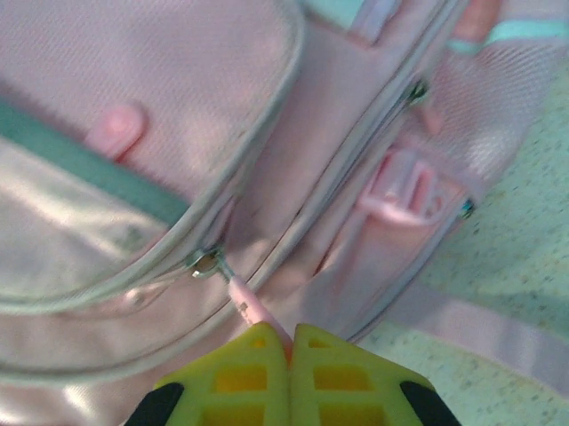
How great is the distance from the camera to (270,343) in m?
0.079

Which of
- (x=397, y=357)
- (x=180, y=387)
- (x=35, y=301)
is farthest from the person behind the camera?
(x=397, y=357)

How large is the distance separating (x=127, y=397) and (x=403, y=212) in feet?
0.427

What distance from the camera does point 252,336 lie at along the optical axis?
8.2 cm

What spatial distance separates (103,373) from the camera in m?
0.126

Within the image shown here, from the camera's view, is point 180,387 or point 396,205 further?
point 396,205

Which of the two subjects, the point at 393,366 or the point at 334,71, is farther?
the point at 334,71

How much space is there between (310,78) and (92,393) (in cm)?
14.6

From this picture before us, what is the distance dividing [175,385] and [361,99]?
112 mm

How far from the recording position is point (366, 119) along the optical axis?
0.429 ft

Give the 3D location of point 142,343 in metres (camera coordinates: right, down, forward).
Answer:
(-0.053, 0.047, 0.128)

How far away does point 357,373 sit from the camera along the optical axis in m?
0.070

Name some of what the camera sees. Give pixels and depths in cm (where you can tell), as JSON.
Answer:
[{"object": "metal slider", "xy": [206, 264], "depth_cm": 11.5}, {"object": "bag", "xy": [177, 81]}]

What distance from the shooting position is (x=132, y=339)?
0.419 feet

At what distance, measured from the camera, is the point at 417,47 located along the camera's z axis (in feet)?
0.451

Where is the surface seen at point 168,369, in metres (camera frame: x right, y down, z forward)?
(-0.046, 0.060, 0.136)

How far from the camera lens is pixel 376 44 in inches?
5.38

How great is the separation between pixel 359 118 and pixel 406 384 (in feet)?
0.315
